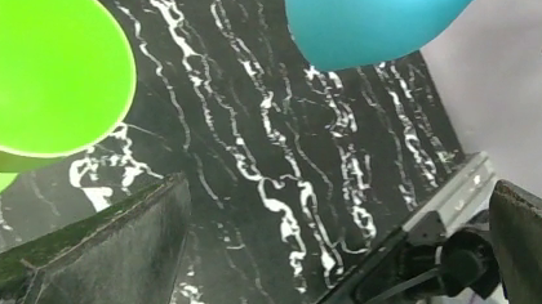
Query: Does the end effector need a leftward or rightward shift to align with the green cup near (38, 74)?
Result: It's left for the green cup near (38, 74).
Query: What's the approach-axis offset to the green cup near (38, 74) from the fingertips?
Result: About 4.1 inches.
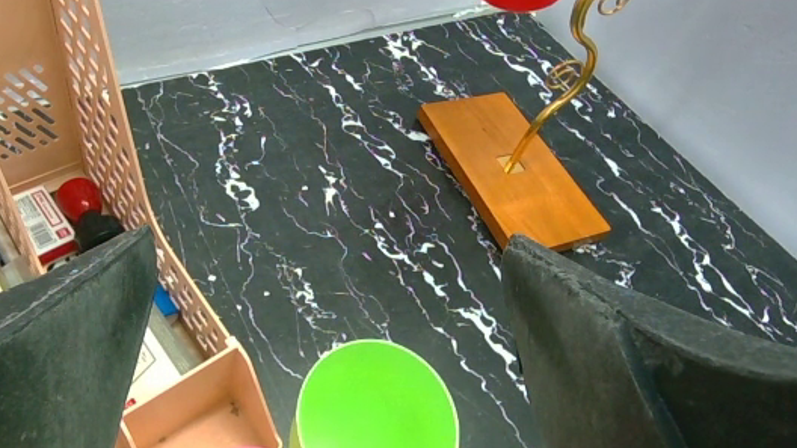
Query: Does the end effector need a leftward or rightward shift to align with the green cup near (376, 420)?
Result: It's right for the green cup near (376, 420).
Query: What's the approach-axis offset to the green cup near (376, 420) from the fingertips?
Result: About 0.8 inches.
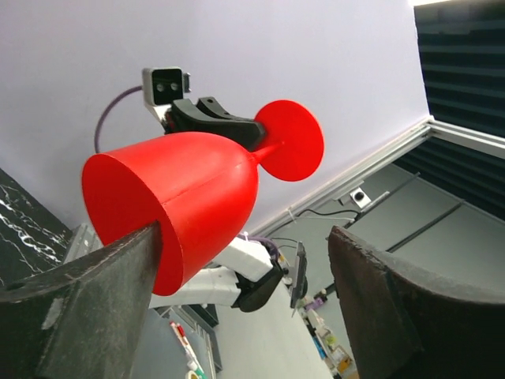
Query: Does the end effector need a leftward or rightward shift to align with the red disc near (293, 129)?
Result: It's right for the red disc near (293, 129).
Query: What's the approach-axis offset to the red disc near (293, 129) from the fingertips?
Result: About 5.0 inches.
